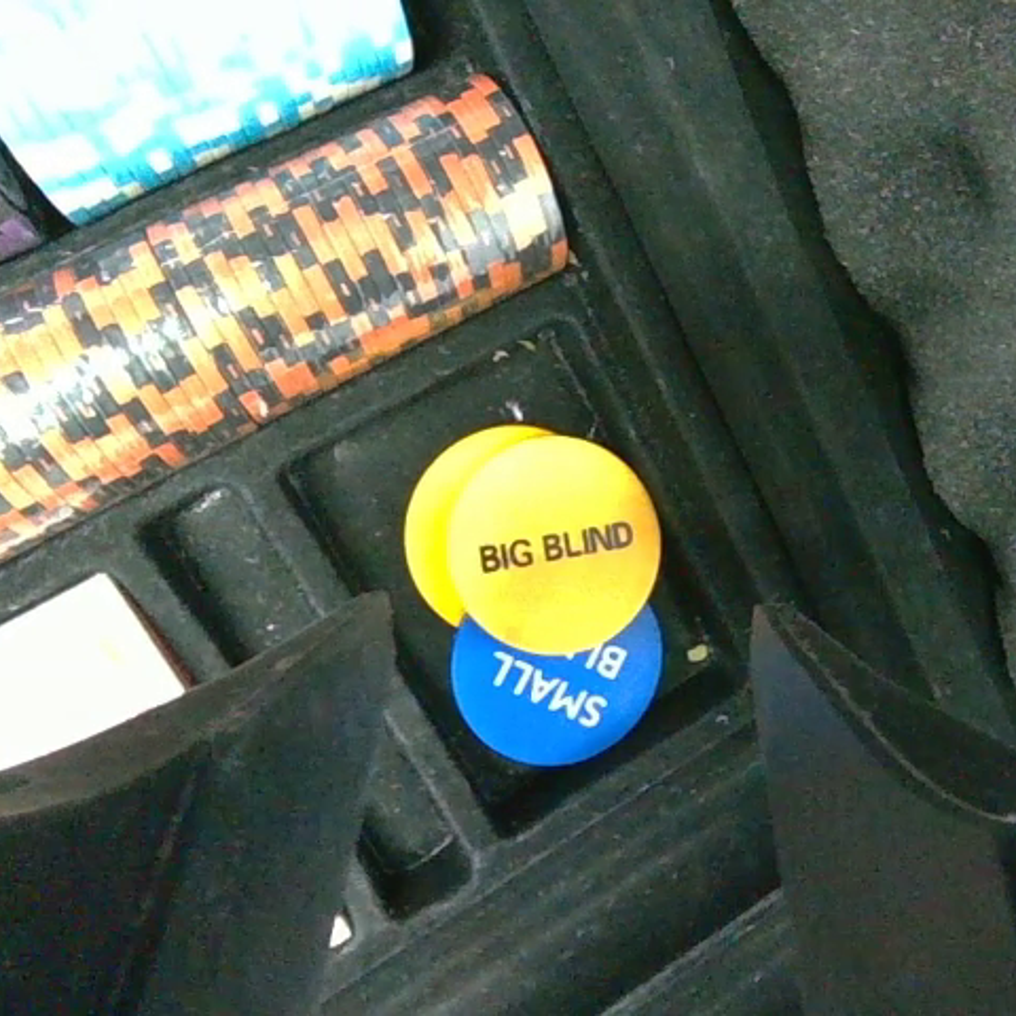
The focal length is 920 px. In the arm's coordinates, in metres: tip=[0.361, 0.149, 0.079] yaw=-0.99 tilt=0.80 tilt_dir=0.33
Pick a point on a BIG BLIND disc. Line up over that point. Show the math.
BIG BLIND disc: pixel (553, 547)
Where the gripper would land: (520, 566)
Error right in the picture ≈ 0.008 m
Error up in the picture ≈ 0.004 m
Picture right, in the arm's axes = (cos(yaw), sin(yaw)) = (cos(-0.99), sin(-0.99)) = (0.549, -0.836)
Picture up, in the arm's axes = (-sin(yaw), cos(yaw)) = (0.836, 0.549)
Move = error right × picture right + error up × picture up = 0.008 × (0.549, -0.836) + 0.004 × (0.836, 0.549) = (0.008, -0.004) m
Target = tip + move = (0.361, 0.149) + (0.008, -0.004) = (0.369, 0.145) m
Distance to move = √(0.008² + (-0.004)²) = 0.009 m
Lined up to begin with (within 0.02 m)? 0.009 < 0.02, so yes
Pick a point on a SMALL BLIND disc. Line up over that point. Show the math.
SMALL BLIND disc: pixel (557, 686)
Where the gripper would land: (520, 566)
Error right in the picture ≈ 0.009 m
Error up in the picture ≈ -0.029 m
Picture right, in the arm's axes = (cos(yaw), sin(yaw)) = (cos(-0.99), sin(-0.99)) = (0.549, -0.836)
Picture up, in the arm's axes = (-sin(yaw), cos(yaw)) = (0.836, 0.549)
Move = error right × picture right + error up × picture up = 0.009 × (0.549, -0.836) + (-0.029) × (0.836, 0.549) = (-0.019, -0.023) m
Target = tip + move = (0.361, 0.149) + (-0.019, -0.023) = (0.342, 0.126) m
Distance to move = √((-0.019)² + (-0.023)²) = 0.030 m
Lined up to begin with (within 0.02 m)? 0.030 ≥ 0.02, so no
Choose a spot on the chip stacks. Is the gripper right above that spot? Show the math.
Chip stacks: pixel (155, 341)
Where the gripper would land: (520, 566)
Error right in the picture ≈ -0.064 m
Error up in the picture ≈ 0.046 m
Picture right, in the arm's axes = (cos(yaw), sin(yaw)) = (cos(-0.99), sin(-0.99)) = (0.549, -0.836)
Picture up, in the arm's axes = (-sin(yaw), cos(yaw)) = (0.836, 0.549)
Move = error right × picture right + error up × picture up = -0.064 × (0.549, -0.836) + 0.046 × (0.836, 0.549) = (0.003, 0.079) m
Target = tip + move = (0.361, 0.149) + (0.003, 0.079) = (0.364, 0.228) m
Distance to move = √(0.003² + 0.079²) = 0.079 m
Lined up (within 0.02 m)? 0.079 ≥ 0.02, so no
